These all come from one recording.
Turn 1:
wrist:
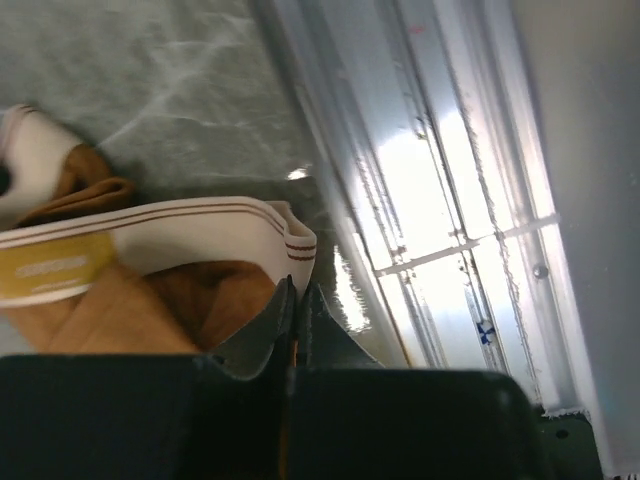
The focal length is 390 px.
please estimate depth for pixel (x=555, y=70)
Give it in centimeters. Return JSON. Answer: {"result_cm": 15.8}
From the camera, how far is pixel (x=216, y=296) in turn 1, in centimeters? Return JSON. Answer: {"result_cm": 20.0}
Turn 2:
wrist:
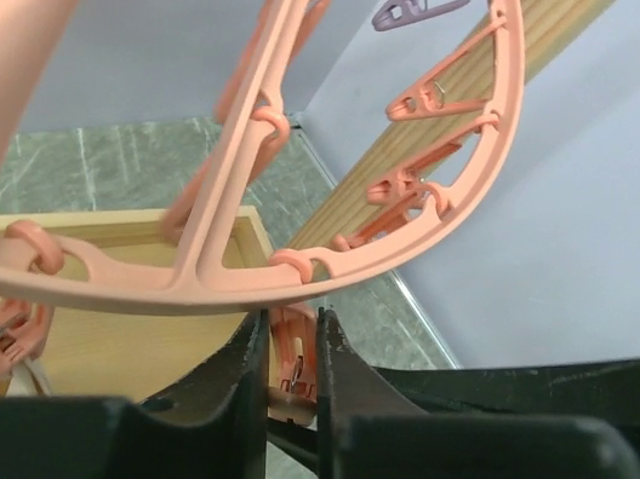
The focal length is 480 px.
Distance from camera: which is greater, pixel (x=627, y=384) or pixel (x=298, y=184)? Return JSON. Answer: {"result": "pixel (x=298, y=184)"}
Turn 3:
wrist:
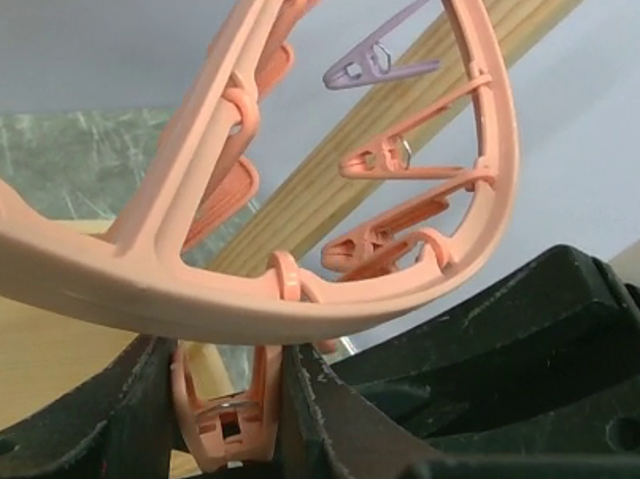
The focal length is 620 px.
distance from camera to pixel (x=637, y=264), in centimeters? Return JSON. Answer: {"result_cm": 17.1}
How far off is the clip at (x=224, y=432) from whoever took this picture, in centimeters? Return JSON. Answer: {"result_cm": 15.1}
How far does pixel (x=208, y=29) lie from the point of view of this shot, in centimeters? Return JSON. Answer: {"result_cm": 72.8}
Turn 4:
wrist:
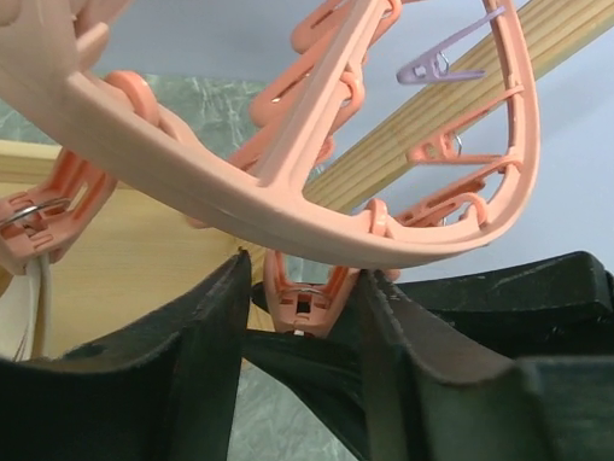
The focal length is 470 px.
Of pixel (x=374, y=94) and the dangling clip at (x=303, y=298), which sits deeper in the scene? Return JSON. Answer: {"result": "pixel (x=374, y=94)"}
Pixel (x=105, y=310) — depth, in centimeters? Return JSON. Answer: {"result_cm": 45.7}
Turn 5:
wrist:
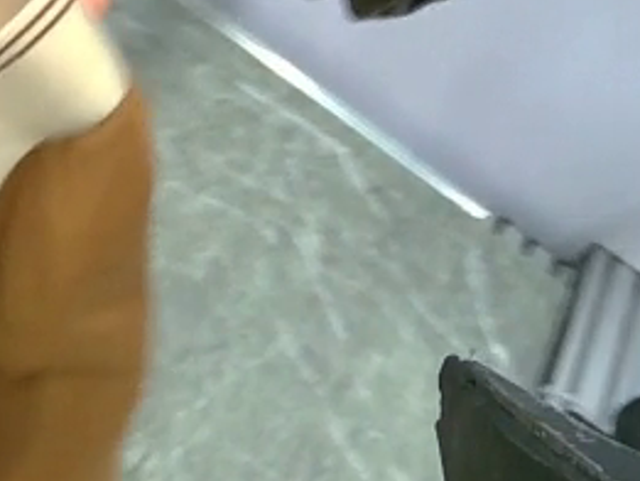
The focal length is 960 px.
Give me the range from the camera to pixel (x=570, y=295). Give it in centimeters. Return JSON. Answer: {"result_cm": 79.8}
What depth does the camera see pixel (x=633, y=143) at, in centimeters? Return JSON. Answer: {"result_cm": 78.0}
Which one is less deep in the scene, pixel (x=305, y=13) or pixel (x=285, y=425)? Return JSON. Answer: {"result": "pixel (x=285, y=425)"}
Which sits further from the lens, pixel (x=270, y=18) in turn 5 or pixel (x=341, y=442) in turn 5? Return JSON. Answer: {"result": "pixel (x=270, y=18) in turn 5"}
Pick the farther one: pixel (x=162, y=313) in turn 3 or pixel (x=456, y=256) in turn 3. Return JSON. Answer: {"result": "pixel (x=456, y=256) in turn 3"}
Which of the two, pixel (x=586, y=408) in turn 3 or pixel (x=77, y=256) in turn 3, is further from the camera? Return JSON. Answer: {"result": "pixel (x=586, y=408) in turn 3"}
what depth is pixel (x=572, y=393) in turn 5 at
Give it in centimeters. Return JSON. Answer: {"result_cm": 72.6}
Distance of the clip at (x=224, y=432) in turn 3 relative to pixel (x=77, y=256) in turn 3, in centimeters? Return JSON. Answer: {"result_cm": 8.1}
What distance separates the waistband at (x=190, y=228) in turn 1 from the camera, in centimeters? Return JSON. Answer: {"result_cm": 19.0}
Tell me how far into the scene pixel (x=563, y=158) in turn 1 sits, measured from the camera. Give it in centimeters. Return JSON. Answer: {"result_cm": 16.9}
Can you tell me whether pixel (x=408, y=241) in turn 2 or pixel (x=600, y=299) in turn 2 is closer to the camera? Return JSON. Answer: {"result": "pixel (x=408, y=241) in turn 2"}
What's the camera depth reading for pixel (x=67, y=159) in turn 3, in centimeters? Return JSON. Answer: {"result_cm": 63.3}
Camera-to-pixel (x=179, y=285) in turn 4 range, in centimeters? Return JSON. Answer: {"result_cm": 51.9}
